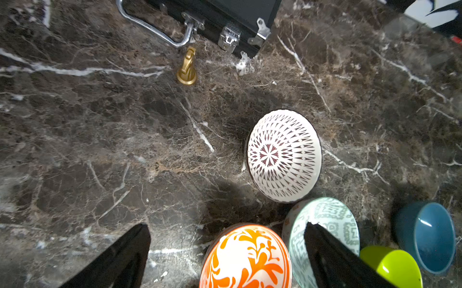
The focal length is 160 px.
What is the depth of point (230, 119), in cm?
25.6
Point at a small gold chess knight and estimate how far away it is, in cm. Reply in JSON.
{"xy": [186, 76], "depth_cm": 22.0}
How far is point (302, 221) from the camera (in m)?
0.227
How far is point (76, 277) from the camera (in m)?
0.060
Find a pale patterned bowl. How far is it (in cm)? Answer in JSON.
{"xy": [284, 156], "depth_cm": 23.9}
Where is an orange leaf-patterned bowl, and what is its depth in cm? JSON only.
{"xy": [247, 261], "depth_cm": 20.5}
